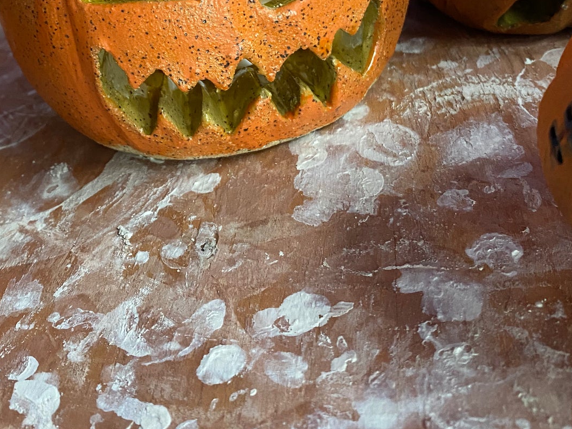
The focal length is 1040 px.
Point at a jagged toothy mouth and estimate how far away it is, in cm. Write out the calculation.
Pixel: (240, 88)
Edge pixels: (119, 108), (369, 59)
Apparent size = √((369 − 119)² + (108 − 59)²) = 255 px
True size ≈ 9.8 cm
Depth = focal length × true size ÷ apparent size = 1040 × 9.8 ÷ 255 = 40.0 cm
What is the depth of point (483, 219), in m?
0.36
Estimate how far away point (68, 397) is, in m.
0.32
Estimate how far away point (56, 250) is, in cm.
37.6
